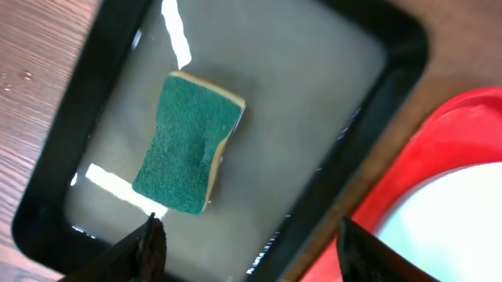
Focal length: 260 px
Assuming the black tray located at (392, 47) stays put, should the green sponge be carried down or up in the picture to reach it?
A: down
B: up
Answer:
B
What lateral direction in this image must the green sponge travel to become aligned with the gripper?
A: left
B: right
Answer:
B
left or right: which way does the black tray located at (392, 47) go to reach the green sponge?
A: left
B: right
Answer:
A
